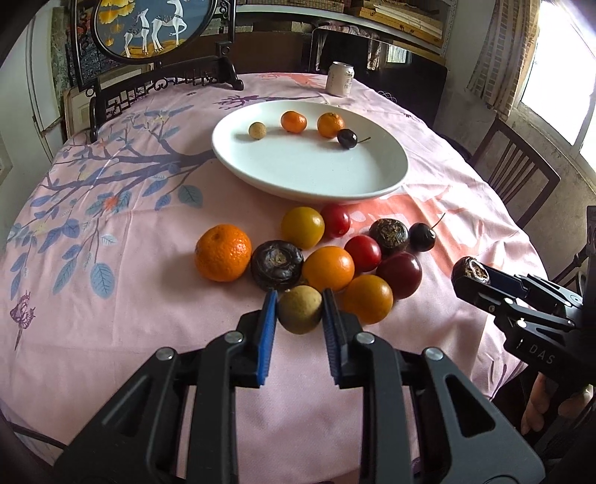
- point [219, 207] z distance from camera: 21.8 centimetres
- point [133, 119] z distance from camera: 34.5 centimetres
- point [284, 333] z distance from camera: 15.1 centimetres
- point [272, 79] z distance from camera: 55.2 centimetres
